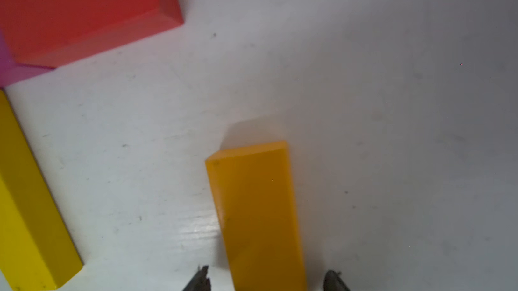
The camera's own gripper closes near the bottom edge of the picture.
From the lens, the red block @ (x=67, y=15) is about 6.9 cm away.
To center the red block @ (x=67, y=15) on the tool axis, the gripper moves 6.7 cm to the left and 9.6 cm up.
